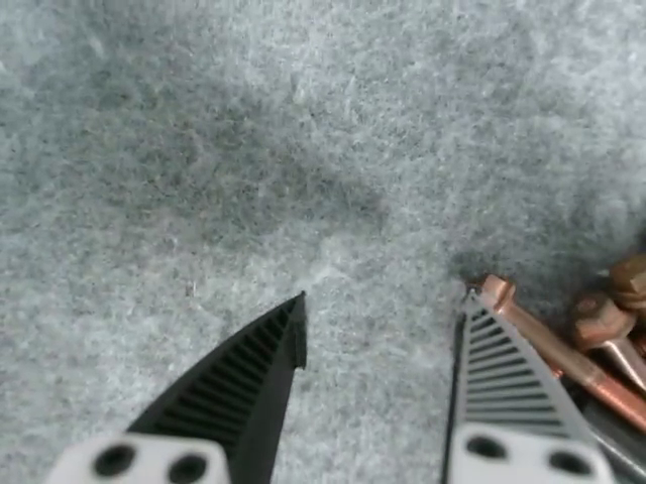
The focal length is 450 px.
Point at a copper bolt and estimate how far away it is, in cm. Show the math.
Position in the image: (602, 327)
Endpoints: (606, 355), (633, 313)
Span in the image = √((633 − 606)² + (355 − 313)²) = 50 px
Actual span ≈ 1.6 cm
Depth = focal length × actual span / span in the image = 450 × 1.6 / 50 = 14.4 cm
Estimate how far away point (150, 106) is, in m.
0.157
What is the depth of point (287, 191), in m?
0.158
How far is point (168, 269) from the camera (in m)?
0.157
